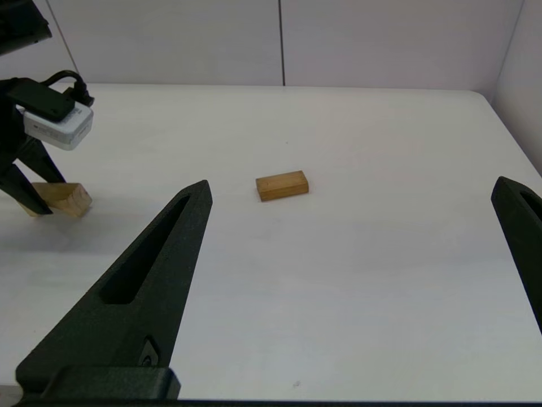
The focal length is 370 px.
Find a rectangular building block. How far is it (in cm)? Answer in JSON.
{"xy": [282, 185], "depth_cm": 44.6}
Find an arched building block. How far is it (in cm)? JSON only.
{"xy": [61, 197], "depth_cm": 40.7}
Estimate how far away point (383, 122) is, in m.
0.594
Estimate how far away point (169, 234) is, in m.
0.101
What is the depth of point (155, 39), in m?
0.635
